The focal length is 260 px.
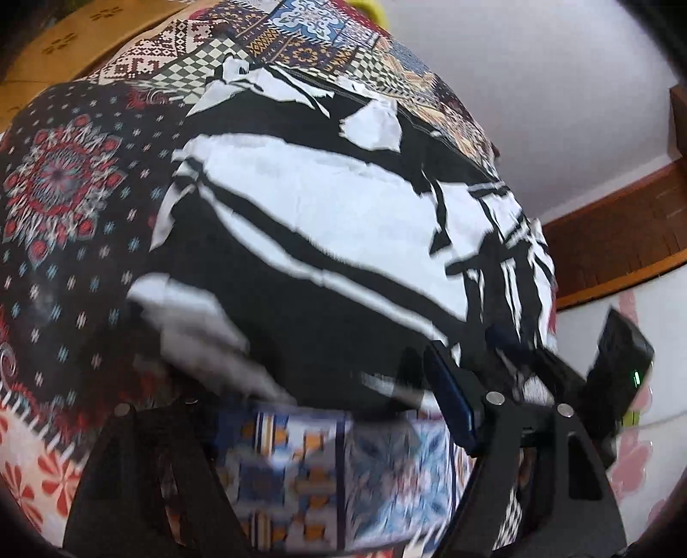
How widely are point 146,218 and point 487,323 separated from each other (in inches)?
10.43

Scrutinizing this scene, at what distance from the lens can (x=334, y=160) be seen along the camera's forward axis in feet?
0.511

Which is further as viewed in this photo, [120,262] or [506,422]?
[120,262]

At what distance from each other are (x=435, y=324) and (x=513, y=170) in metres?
1.983

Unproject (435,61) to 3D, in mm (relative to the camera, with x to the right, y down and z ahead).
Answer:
(466, -1105, 960)

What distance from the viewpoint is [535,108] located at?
102.2 cm

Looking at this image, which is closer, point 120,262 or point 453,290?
point 120,262

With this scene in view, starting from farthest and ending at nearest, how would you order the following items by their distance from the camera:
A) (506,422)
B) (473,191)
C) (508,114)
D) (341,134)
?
(508,114)
(473,191)
(341,134)
(506,422)

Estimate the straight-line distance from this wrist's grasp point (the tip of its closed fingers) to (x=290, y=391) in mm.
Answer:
40

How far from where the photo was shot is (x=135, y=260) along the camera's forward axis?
10.6cm

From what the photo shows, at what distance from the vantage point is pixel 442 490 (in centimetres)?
10.1

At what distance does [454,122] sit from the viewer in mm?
495

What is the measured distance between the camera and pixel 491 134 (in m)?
1.312

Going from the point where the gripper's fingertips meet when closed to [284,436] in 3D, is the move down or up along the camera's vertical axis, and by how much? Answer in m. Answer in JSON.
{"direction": "down", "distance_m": 0.030}

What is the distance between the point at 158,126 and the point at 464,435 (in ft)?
0.808

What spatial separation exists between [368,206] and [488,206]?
0.169 meters

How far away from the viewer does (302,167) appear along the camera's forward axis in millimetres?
142

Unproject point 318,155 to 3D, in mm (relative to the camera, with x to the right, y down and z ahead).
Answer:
(-16, -75, 151)

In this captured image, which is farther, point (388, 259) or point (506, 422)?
point (388, 259)

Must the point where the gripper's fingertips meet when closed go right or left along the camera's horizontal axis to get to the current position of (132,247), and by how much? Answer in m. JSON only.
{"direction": "left", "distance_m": 0.113}

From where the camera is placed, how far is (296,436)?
0.093 meters

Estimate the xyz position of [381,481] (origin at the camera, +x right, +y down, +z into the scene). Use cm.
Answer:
(1.7, 9.5, 9.4)

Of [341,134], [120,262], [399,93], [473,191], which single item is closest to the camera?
[120,262]

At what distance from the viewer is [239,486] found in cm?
7.2

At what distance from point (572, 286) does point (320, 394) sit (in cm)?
226.0

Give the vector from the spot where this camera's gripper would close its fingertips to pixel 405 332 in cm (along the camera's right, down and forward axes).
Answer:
(3.2, -0.5, 0.5)

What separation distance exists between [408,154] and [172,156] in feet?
0.585
